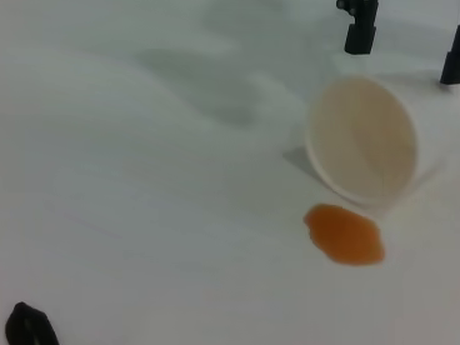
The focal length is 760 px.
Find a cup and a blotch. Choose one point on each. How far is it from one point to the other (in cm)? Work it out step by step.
Cup: pixel (371, 139), depth ≈ 42.3 cm
Blotch: pixel (344, 234), depth ≈ 39.5 cm
Difference in the image plane ≈ 5.3 cm
Depth difference = 42.3 − 39.5 = 2.8 cm
Distance = √(difference in the image plane² + depth difference²) = √(5.3² + 2.8²) = 6.0 cm
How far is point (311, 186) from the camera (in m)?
0.426
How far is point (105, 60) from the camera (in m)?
0.518
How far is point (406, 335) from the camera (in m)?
0.341
